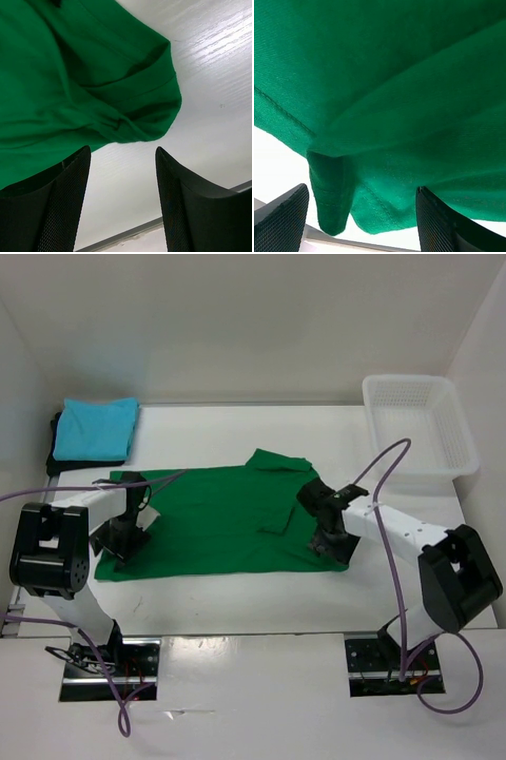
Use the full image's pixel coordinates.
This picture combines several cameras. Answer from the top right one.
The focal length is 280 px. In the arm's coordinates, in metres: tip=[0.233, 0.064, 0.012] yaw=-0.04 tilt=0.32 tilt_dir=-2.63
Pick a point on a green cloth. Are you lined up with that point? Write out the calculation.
Green cloth: at (429, 88)
Where the gripper would land: (360, 187)
Error right in the image ≈ 0.023 m
Error up in the image ≈ 0.078 m
Image right, in the arm's axes = (cos(yaw), sin(yaw)) = (cos(-0.04), sin(-0.04)) = (0.999, -0.040)
Image up, in the arm's axes = (-sin(yaw), cos(yaw)) = (0.040, 0.999)
Move = error right × image right + error up × image up = 0.023 × (0.999, -0.040) + 0.078 × (0.040, 0.999) = (0.026, 0.077) m
Goal = tip + move = (0.233, 0.064) + (0.026, 0.077) = (0.259, 0.141) m
Length of the move = √(0.026² + 0.077²) = 0.081 m
Lined up (within 0.02 m)? 0.081 ≥ 0.02, so no
